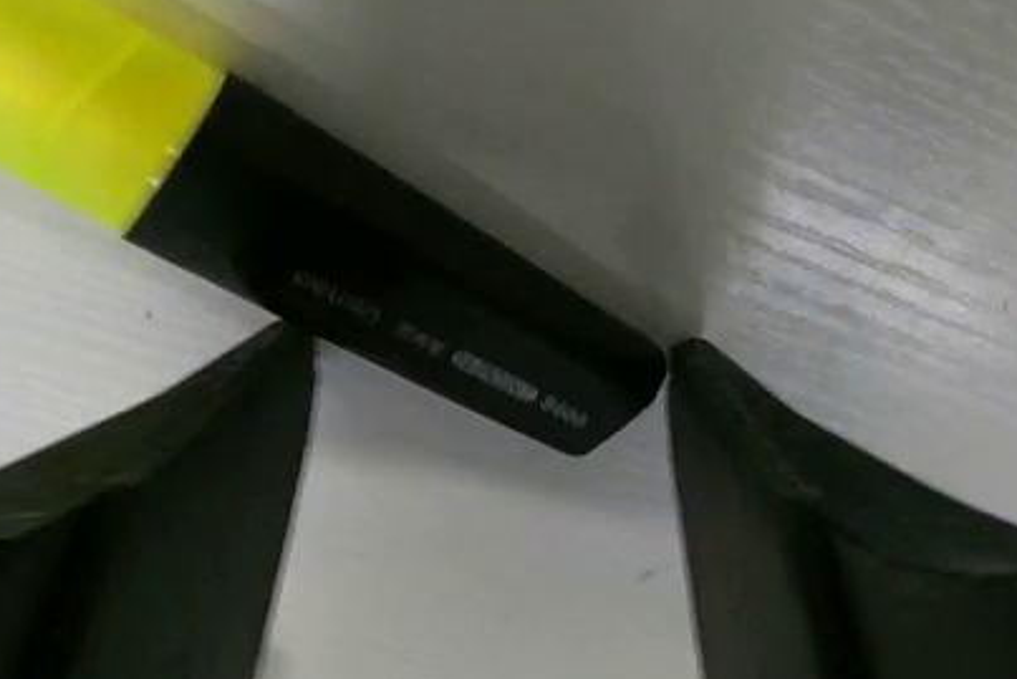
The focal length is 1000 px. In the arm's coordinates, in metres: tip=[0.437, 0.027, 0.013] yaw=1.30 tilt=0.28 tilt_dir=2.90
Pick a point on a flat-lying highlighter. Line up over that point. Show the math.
Flat-lying highlighter: pixel (349, 276)
Spot straight below the gripper: (484, 349)
Offset right in the picture ≈ -0.017 m
Offset up in the picture ≈ 0.020 m
Picture right, in the arm's axes = (cos(yaw), sin(yaw)) = (cos(1.30), sin(1.30)) = (0.267, 0.964)
Picture up, in the arm's axes = (-sin(yaw), cos(yaw)) = (-0.964, 0.267)
Move = offset right × picture right + offset up × picture up = -0.017 × (0.267, 0.964) + 0.020 × (-0.964, 0.267) = (-0.024, -0.011) m
New position = tip + move = (0.437, 0.027) + (-0.024, -0.011) = (0.413, 0.016) m
Distance to move = √((-0.024)² + (-0.011)²) = 0.026 m
Lined up already (within 0.02 m)? 0.026 ≥ 0.02, so no
